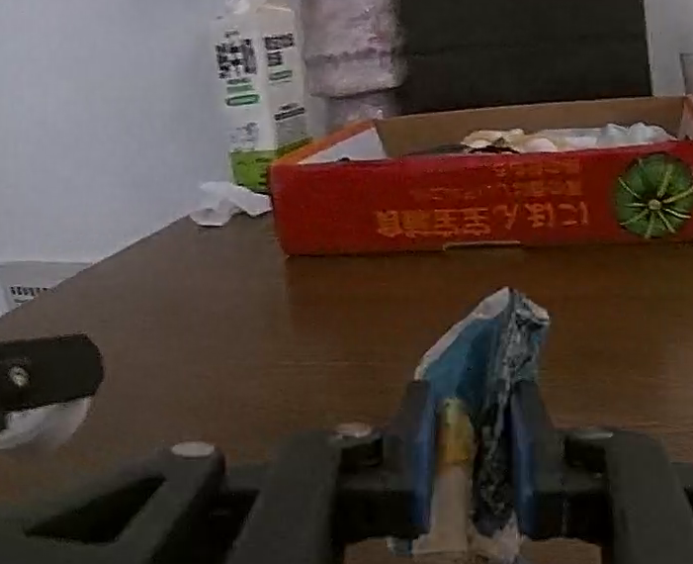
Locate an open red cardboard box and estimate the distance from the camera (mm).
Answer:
(497,198), 489 mm

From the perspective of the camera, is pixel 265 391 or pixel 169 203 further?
pixel 169 203

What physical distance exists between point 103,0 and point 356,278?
80.7cm

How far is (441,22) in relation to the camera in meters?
0.734

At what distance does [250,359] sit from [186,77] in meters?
0.732

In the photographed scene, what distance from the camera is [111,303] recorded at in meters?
0.545

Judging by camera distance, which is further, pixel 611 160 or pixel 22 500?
pixel 611 160

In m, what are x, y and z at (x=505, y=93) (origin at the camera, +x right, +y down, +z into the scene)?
(0.162, -0.194, 0.728)

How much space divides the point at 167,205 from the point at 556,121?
676 mm

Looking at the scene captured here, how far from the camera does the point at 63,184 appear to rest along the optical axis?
1.231m

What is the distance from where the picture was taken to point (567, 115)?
661 mm

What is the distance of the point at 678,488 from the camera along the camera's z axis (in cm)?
7.7

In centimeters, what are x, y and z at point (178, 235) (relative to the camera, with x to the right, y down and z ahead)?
(-16.5, -4.3, 70.4)

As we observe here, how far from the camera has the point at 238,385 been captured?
0.385 meters

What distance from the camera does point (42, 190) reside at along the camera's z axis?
126.3 cm

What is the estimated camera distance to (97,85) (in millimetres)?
1118

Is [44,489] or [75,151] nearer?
[44,489]

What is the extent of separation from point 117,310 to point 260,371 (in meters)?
0.185
